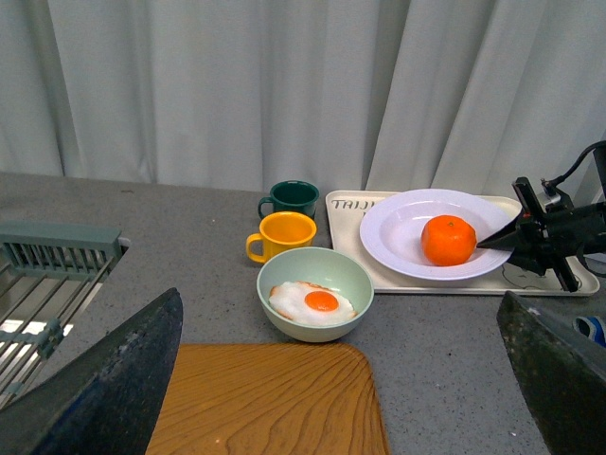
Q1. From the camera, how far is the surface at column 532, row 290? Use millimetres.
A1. 533 millimetres

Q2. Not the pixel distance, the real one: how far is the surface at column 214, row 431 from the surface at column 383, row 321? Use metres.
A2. 0.235 metres

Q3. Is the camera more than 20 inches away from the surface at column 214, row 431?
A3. No

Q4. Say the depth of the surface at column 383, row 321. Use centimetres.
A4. 47.1 centimetres

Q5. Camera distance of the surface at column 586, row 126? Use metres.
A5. 0.629 metres

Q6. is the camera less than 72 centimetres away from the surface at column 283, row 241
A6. Yes

